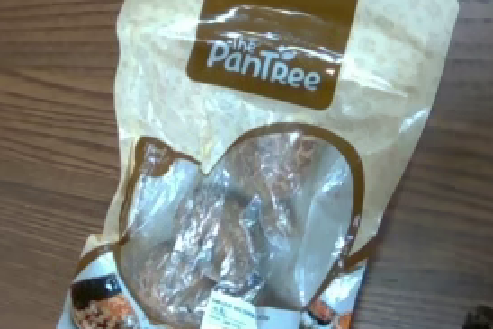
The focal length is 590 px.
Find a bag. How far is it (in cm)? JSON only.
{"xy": [279, 69], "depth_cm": 27.2}
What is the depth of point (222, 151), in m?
0.287
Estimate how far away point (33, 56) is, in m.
0.353
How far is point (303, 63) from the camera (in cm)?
27.0
